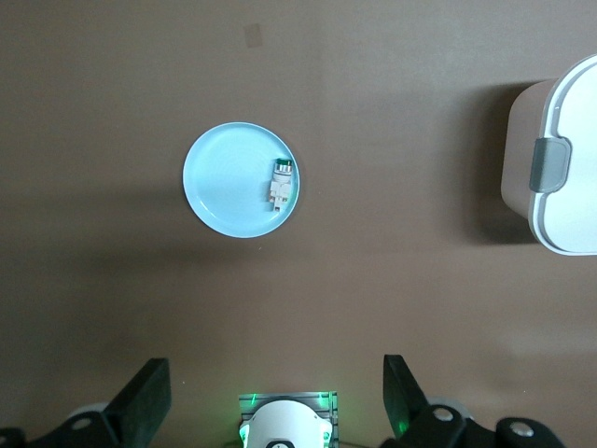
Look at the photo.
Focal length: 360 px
- Tell me how far into the scene the plate located at (229, 163) sits, measured from the camera. Tell me briefly.
- It's roughly 57.8 centimeters from the lens.
- Quick check: width of the plate located at (229, 163)? Tell me briefly.
- Approximately 18.5 centimeters.
